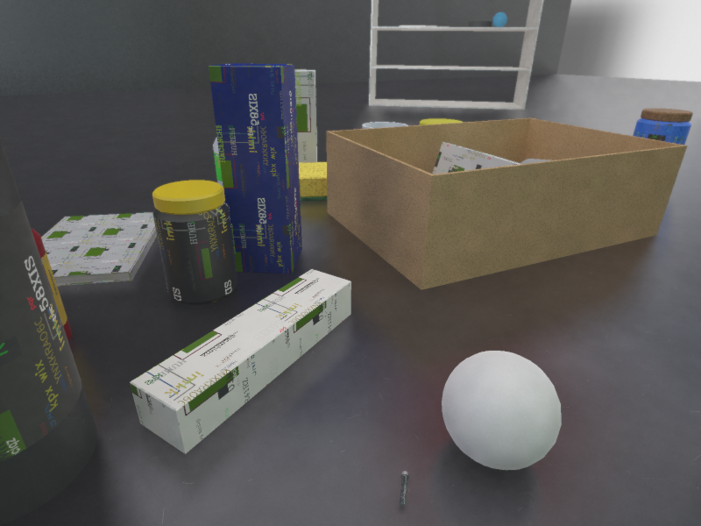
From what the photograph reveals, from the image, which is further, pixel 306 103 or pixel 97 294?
pixel 306 103

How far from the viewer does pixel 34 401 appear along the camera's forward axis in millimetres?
221

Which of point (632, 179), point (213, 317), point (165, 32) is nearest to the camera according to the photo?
point (213, 317)

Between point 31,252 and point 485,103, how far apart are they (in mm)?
2118

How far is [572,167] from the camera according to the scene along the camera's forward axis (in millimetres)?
476

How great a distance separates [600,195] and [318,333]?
1.242ft

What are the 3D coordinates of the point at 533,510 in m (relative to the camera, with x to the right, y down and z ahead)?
(0.099, 0.134, 0.238)

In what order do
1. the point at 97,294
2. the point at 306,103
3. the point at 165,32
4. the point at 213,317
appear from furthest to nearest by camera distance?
1. the point at 165,32
2. the point at 306,103
3. the point at 97,294
4. the point at 213,317

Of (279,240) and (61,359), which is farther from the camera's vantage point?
(279,240)

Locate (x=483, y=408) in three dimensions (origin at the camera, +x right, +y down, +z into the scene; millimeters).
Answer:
(71, 77, 233)

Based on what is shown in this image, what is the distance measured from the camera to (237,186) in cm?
44.3

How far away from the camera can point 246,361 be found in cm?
29.6

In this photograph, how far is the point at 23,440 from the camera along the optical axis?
0.220 metres

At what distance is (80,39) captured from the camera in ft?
7.405

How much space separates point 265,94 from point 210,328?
218mm

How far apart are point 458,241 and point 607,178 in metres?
0.210

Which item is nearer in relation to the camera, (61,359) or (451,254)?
(61,359)

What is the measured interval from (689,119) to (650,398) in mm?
643

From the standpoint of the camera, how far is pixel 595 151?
65.6cm

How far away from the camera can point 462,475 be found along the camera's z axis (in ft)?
0.843

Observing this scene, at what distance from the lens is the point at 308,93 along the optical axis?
0.771m

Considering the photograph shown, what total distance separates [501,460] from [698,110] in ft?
7.728

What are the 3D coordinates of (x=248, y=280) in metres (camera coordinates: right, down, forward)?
(-0.109, 0.019, 0.469)
